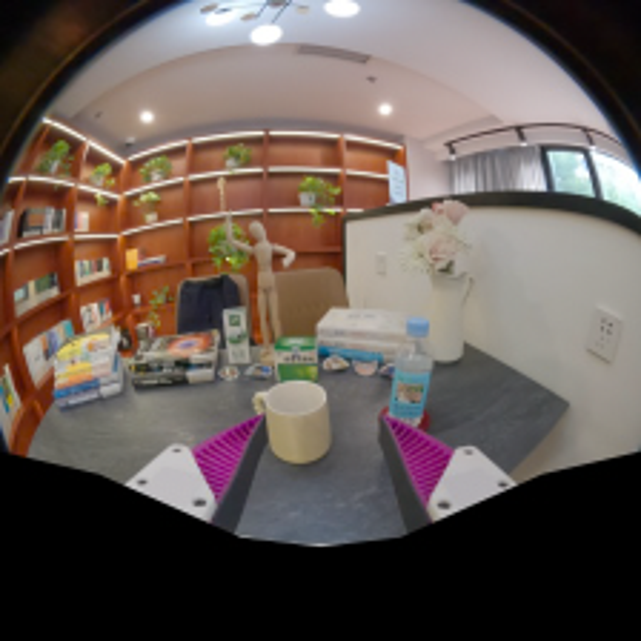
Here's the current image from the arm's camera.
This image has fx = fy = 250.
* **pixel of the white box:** (364,339)
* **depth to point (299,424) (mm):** 272
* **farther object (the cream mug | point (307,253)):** point (307,253)
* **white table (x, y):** No white table in this image
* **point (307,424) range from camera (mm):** 275
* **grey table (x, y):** (316,487)
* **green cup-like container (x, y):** Not in this picture
